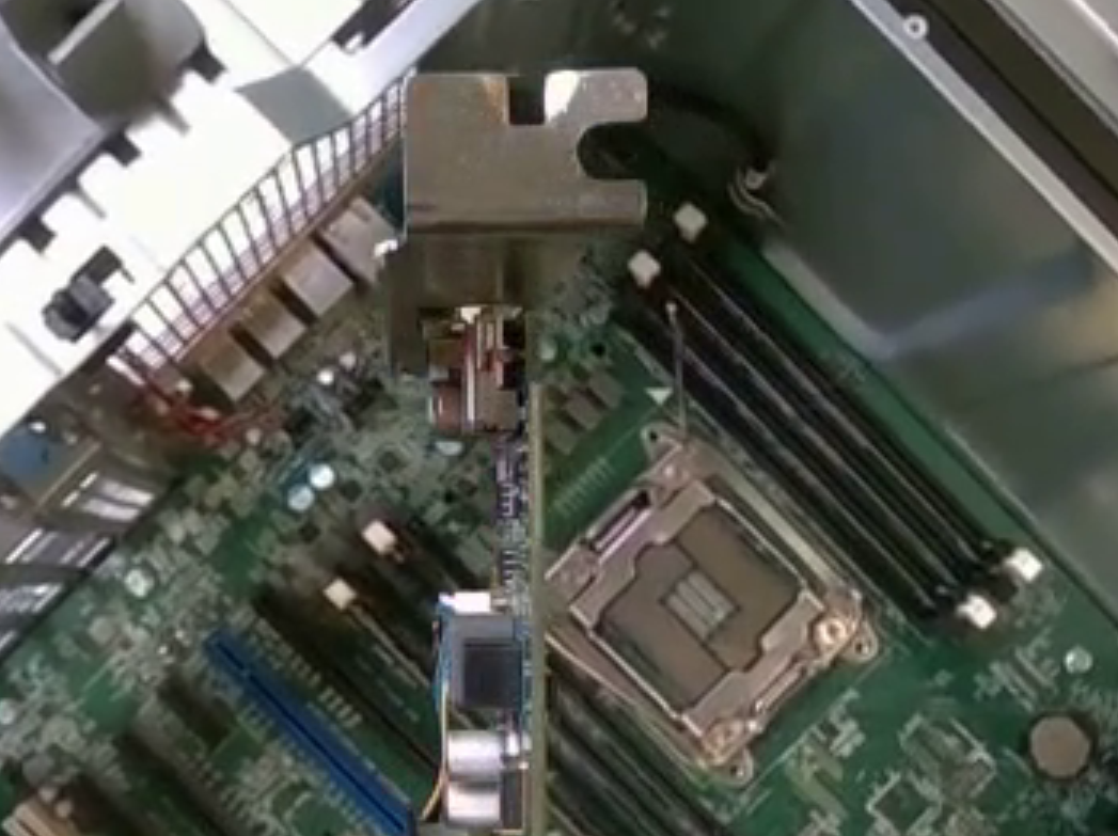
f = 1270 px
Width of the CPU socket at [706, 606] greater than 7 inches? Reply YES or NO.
NO

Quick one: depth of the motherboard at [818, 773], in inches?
15.8 inches

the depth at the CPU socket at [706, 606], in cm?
39.8 centimetres

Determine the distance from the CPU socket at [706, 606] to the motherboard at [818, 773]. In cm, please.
6.4 centimetres

